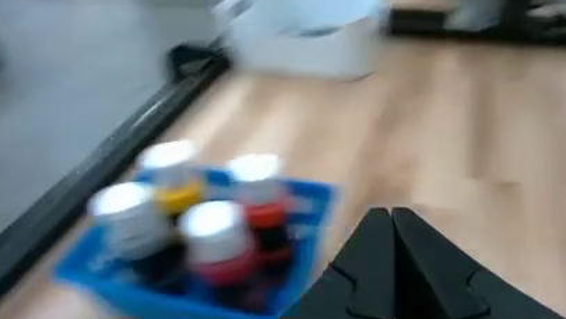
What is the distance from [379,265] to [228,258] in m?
0.193

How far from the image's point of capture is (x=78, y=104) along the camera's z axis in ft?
7.969

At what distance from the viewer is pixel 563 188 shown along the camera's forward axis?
14.20 inches

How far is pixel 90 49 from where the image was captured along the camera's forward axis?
115.90 inches

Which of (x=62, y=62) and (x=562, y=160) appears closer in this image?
(x=562, y=160)

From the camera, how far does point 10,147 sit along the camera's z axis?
2.196 meters

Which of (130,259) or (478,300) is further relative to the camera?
(130,259)

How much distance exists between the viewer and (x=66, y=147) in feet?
7.012

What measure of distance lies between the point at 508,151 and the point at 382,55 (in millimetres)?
239

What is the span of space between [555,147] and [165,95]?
427 millimetres

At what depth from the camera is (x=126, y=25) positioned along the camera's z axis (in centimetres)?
319.6

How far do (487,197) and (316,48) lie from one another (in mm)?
270

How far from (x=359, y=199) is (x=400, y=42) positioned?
312mm

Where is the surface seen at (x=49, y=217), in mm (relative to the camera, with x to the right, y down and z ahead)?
(-192, 48, 409)

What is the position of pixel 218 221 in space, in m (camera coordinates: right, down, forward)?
(-0.033, 0.033, 0.251)

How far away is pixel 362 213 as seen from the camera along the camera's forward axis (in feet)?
1.236

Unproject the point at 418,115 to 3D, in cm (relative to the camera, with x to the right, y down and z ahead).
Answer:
(14.7, -4.8, 47.4)

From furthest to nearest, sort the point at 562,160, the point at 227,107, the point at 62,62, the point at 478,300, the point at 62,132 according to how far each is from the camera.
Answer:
the point at 62,62, the point at 62,132, the point at 227,107, the point at 562,160, the point at 478,300

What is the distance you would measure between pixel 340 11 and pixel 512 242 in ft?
1.351

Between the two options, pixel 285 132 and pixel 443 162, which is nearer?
pixel 443 162

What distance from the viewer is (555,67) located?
0.512m

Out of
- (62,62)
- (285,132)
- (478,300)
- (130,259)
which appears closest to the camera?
(478,300)

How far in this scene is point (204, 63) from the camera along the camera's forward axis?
59.3 centimetres
